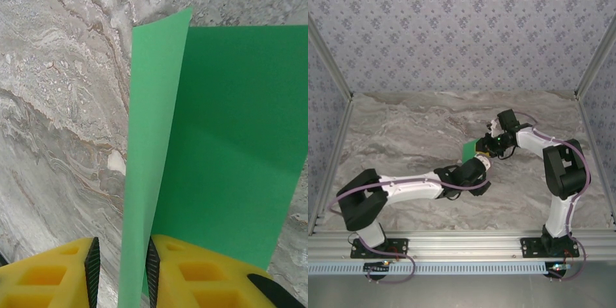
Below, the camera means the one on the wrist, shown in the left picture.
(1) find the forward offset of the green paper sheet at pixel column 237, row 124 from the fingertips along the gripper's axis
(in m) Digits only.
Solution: 0.036
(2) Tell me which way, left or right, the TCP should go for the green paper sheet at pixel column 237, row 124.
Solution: right
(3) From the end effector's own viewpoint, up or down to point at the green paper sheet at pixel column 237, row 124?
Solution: up
